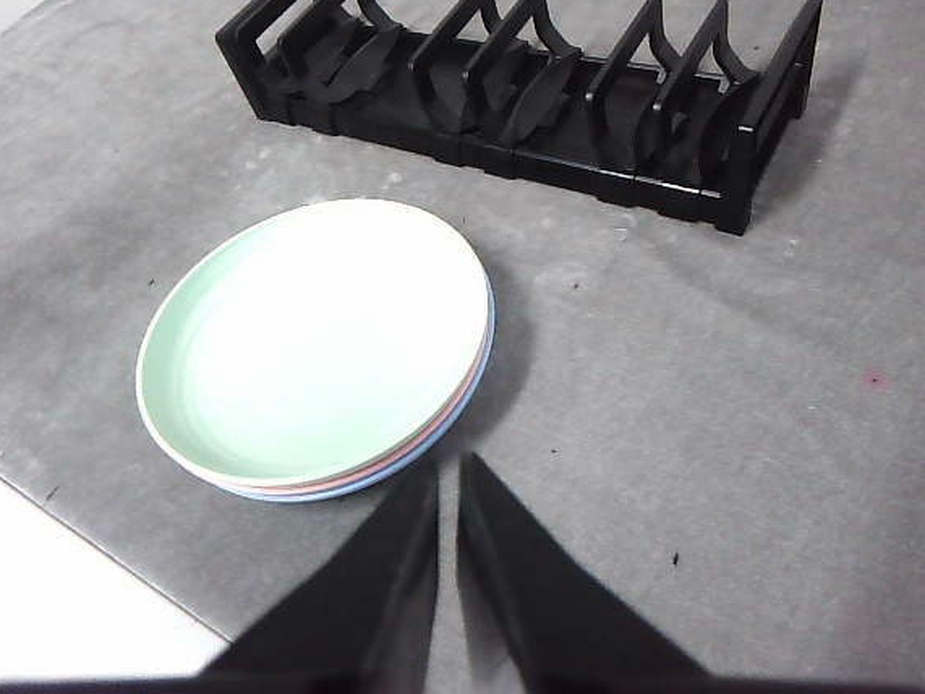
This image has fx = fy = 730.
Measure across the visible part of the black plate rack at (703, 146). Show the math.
True size ≈ 41.0 cm
Opposite edges: (232, 69), (797, 117)
Size in the image = √((797 − 232)² + (117 − 69)²) = 567 px
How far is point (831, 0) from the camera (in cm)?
53.4
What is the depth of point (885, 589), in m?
0.301
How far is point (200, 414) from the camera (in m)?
0.418
